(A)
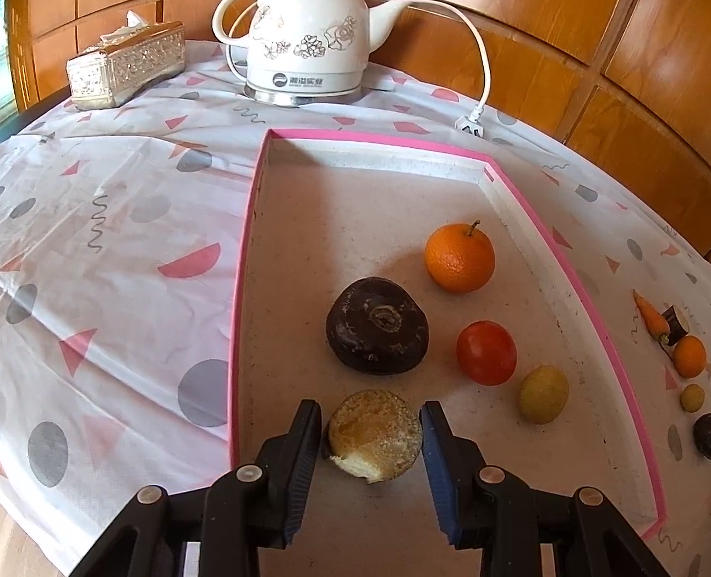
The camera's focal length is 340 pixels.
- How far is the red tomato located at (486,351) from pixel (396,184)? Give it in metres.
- about 0.159 meters
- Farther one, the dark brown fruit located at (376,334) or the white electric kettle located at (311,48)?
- the white electric kettle
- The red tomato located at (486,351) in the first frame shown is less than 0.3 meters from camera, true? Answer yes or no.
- yes
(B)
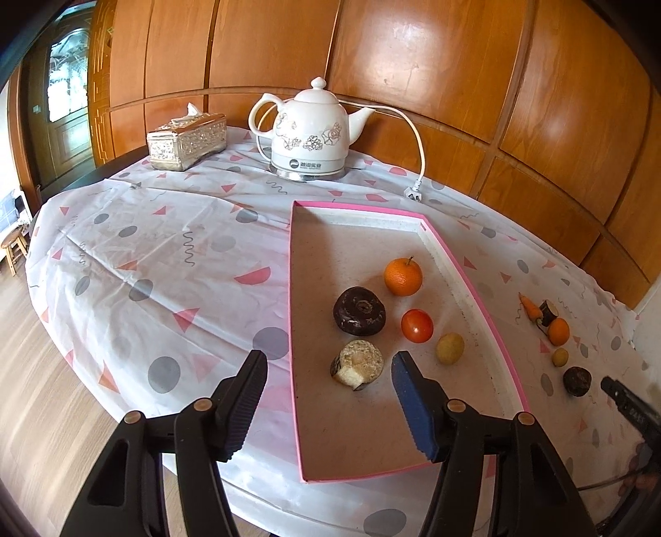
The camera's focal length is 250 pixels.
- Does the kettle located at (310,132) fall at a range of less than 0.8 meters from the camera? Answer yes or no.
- yes
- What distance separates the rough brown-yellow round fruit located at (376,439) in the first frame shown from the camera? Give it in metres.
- about 0.102 meters
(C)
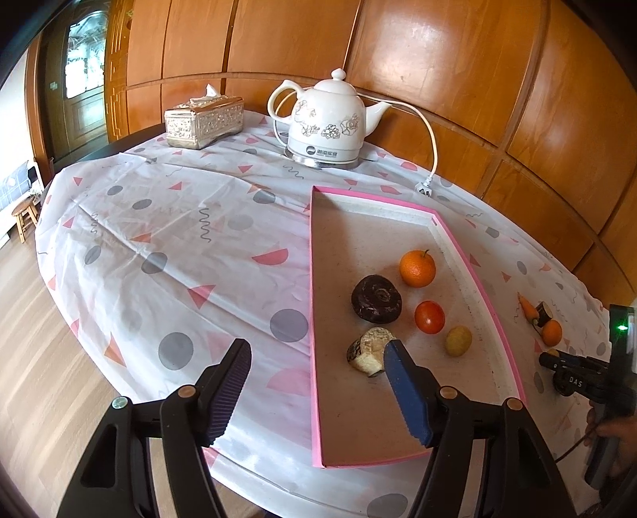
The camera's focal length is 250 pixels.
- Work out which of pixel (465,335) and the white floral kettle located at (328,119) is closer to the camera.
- pixel (465,335)
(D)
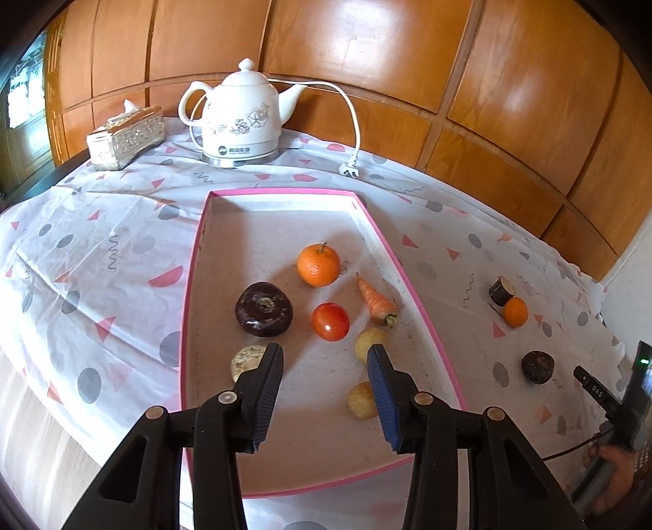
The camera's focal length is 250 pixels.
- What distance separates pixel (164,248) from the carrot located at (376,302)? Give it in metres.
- about 0.229 meters
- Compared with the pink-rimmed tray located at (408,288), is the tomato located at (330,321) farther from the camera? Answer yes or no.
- no
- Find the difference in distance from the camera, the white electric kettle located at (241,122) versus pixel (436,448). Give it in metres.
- about 0.274 meters
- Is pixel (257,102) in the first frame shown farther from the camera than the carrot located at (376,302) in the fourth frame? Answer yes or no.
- yes
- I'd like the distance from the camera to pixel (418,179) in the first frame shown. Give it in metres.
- about 0.265 meters
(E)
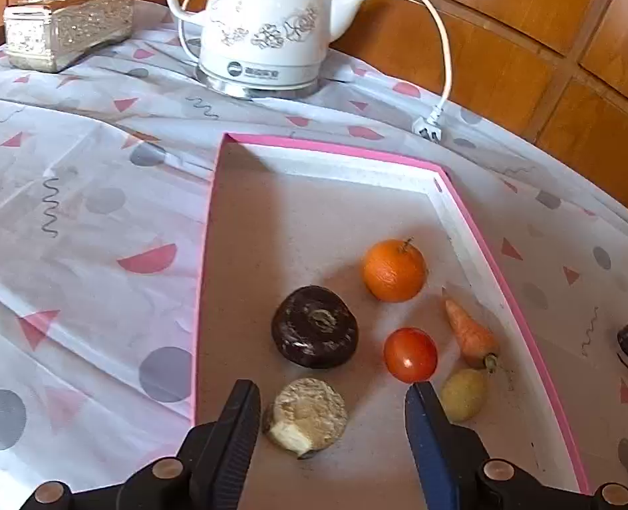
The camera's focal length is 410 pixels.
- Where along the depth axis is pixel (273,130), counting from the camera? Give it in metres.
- about 0.352 meters
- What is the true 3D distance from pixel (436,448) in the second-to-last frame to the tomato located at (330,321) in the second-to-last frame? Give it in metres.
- about 0.138 meters
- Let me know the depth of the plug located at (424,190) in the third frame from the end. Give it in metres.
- about 0.403 meters
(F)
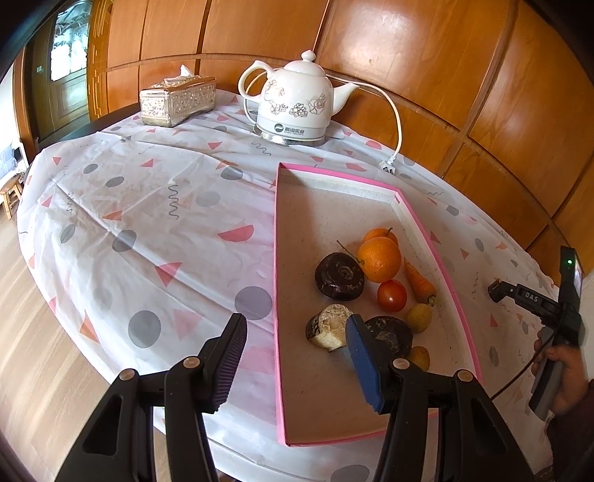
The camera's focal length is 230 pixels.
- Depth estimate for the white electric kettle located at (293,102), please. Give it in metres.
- about 0.334 meters
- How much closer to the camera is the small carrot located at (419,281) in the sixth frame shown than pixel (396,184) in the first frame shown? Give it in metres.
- 0.037 meters
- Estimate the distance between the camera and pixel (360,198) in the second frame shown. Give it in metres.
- about 0.371 meters
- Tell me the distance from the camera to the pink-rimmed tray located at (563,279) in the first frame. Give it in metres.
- about 0.186 meters
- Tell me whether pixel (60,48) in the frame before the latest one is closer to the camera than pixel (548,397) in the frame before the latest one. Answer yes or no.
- no
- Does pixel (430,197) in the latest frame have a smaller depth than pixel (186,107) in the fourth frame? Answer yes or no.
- yes
